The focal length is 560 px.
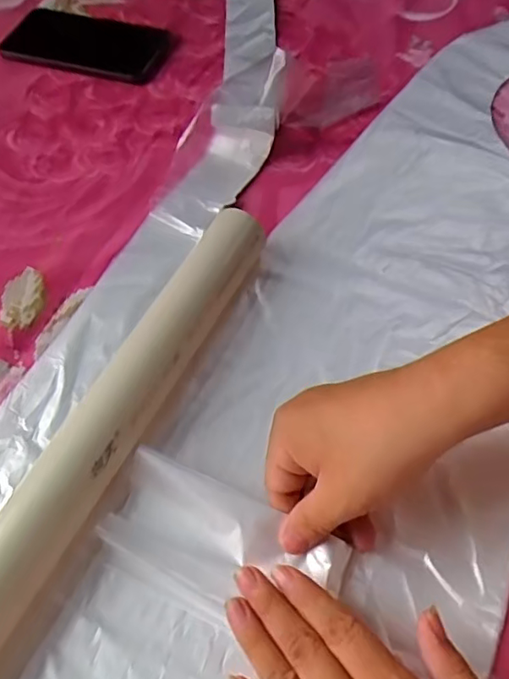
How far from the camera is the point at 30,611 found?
0.925ft

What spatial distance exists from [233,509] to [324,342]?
12.3cm

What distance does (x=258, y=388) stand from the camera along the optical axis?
0.354 metres

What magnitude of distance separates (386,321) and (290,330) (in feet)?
0.206

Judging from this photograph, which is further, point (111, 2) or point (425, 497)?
point (111, 2)

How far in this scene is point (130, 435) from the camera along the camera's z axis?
0.311 m

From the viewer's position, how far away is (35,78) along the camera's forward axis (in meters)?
0.529

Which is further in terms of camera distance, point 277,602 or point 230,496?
point 230,496

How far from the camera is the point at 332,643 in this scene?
0.813 ft

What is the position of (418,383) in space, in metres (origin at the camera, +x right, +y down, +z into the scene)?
(0.072, 0.019, 0.250)

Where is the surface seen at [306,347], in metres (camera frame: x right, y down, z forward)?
(0.034, 0.005, 0.365)

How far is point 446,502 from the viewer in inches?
12.24

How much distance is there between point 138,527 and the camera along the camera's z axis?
0.997ft

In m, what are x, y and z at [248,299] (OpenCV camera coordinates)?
(-0.004, -0.028, 0.385)

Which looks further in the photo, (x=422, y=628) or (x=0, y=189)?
(x=0, y=189)

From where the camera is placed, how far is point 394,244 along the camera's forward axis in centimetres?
40.3

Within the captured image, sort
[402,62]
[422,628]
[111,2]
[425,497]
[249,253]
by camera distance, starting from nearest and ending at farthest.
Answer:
[422,628] → [425,497] → [249,253] → [402,62] → [111,2]

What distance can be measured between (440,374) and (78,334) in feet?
0.790

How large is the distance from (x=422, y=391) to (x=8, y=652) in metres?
0.233

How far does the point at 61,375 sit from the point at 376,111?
33.9 cm

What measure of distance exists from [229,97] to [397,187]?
14.6 centimetres

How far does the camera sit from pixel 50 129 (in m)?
0.489

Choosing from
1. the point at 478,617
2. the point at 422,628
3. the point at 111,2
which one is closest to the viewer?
the point at 422,628
